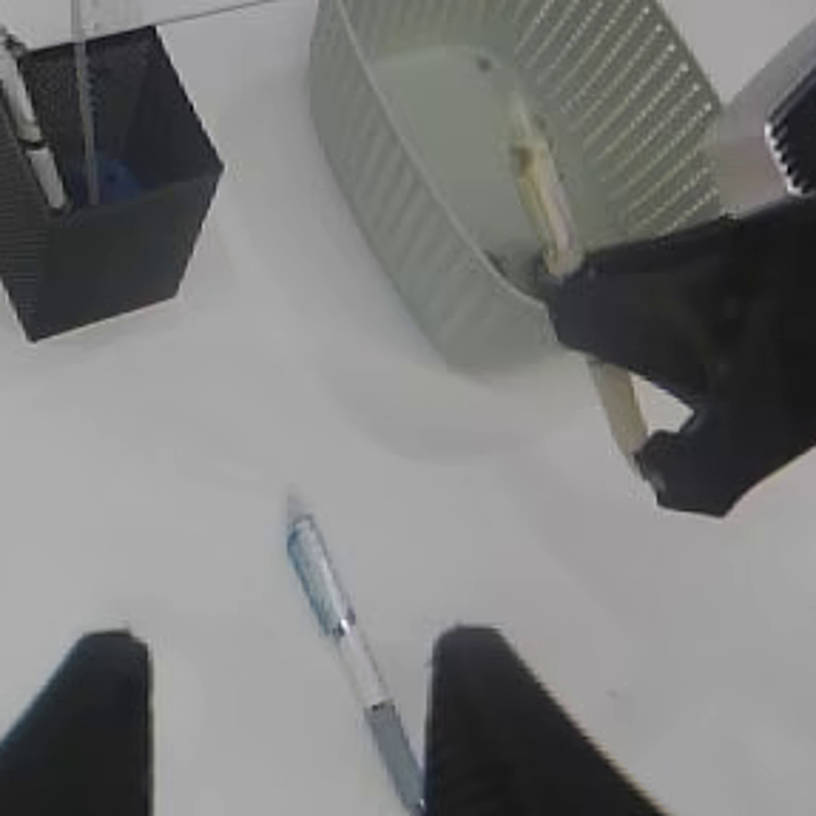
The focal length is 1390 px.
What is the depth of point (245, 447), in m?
0.622
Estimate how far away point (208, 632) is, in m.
0.580
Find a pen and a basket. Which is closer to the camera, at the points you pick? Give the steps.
Pen: pixel (311, 558), depth: about 59.6 cm
Basket: pixel (444, 24), depth: about 73.5 cm
Compare the depths: 59.6 < 73.5
Closer to the camera: pen
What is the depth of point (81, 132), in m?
0.603
